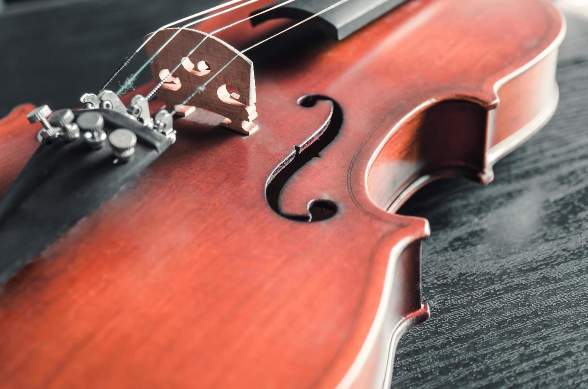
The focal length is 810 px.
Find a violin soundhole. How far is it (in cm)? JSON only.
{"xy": [304, 158], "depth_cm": 25.4}
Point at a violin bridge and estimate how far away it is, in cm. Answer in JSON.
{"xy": [203, 70], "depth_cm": 25.6}
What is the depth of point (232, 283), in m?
0.210
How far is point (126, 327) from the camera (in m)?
0.202
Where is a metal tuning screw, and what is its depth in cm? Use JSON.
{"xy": [43, 120], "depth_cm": 22.4}
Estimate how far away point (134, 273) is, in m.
0.213
